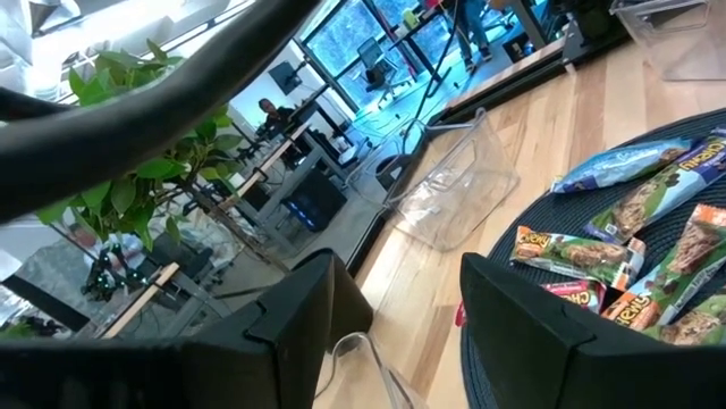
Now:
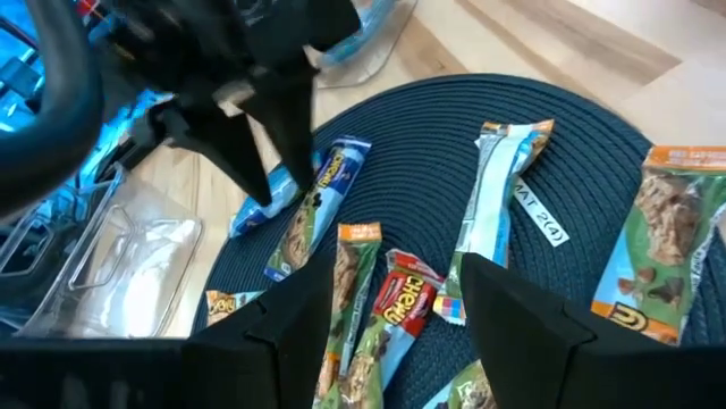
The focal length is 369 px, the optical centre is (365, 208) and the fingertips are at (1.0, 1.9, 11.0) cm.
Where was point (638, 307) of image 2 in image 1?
out of view
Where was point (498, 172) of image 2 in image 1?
out of view
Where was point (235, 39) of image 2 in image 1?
out of view
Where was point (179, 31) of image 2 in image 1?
out of view
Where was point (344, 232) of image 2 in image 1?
[702, 213]
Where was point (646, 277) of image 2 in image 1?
out of view
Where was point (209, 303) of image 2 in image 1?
[519, 235]
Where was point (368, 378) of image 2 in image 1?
[706, 331]
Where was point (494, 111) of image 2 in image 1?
out of view
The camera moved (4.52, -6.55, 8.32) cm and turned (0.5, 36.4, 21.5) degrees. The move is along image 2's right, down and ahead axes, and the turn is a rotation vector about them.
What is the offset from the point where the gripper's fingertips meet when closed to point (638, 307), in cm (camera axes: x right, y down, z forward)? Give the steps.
Same point in image 1: out of view, so can't triangulate
Depth by eye ≈ 13.7 cm
Right of the camera ≈ 10.3 cm
Down from the camera ≈ 3.7 cm
From the fingertips = (right, down, depth) - fingertips = (10.3, 3.7, 13.7) - (1.0, 1.9, 11.0) = (9.3, 1.8, 2.7) cm
Between the fingers? no
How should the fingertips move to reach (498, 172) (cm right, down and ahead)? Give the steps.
Same point in image 1: out of view, so can't triangulate
Depth by eye ≈ 20.7 cm
Right of the camera = (x - centre x) * depth / focal length = (498 - 365) * 20.7 / 369 = 7.5 cm
Down from the camera = (y - centre y) * depth / focal length = (172 - 208) * 20.7 / 369 = -2.0 cm
From the fingertips = (right, down, depth) - fingertips = (7.5, -2.0, 20.7) - (1.0, 1.9, 11.0) = (6.5, -3.9, 9.7) cm
Between the fingers? no
